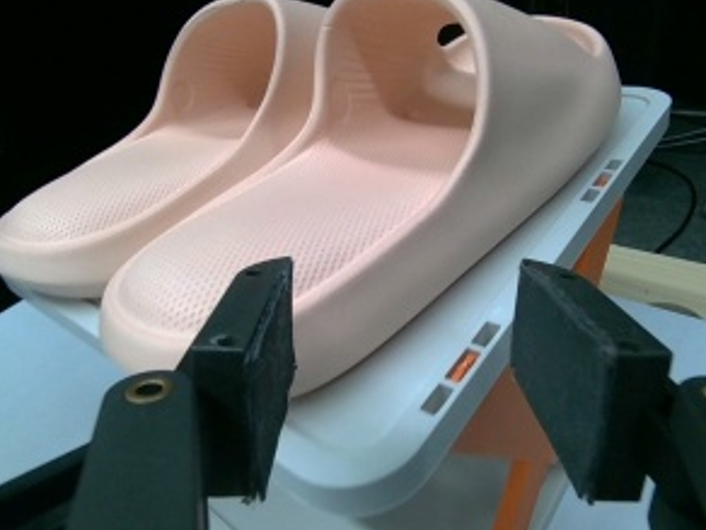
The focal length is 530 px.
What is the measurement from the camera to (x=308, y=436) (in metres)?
0.13

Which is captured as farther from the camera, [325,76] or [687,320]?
[687,320]

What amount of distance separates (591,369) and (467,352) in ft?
0.25

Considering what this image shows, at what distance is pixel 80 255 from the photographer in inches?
7.31

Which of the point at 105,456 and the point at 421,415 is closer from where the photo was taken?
the point at 105,456

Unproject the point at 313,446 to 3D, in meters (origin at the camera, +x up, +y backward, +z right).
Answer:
(-0.044, -0.129, -0.010)

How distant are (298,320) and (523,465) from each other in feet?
0.42

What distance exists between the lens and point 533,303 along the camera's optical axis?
8.9 centimetres

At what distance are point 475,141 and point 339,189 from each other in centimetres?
4.8

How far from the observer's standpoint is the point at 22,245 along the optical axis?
0.621 feet

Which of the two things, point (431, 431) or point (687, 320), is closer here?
point (431, 431)

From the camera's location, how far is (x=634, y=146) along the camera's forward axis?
0.22 meters

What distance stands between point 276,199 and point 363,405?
0.252 ft

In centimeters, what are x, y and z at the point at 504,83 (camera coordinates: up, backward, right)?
(5.8, -16.8, 4.9)

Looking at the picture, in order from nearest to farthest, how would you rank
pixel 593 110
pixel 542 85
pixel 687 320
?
pixel 542 85
pixel 593 110
pixel 687 320

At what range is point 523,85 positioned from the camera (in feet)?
0.58

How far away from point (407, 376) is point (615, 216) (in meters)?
0.13

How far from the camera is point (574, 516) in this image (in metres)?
0.27

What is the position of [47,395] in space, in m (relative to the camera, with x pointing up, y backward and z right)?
(-0.107, -0.428, -0.250)

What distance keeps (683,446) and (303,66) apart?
0.696ft

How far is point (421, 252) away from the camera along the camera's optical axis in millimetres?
153

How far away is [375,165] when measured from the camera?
0.651 ft

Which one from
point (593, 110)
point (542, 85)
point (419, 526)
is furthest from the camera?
point (419, 526)
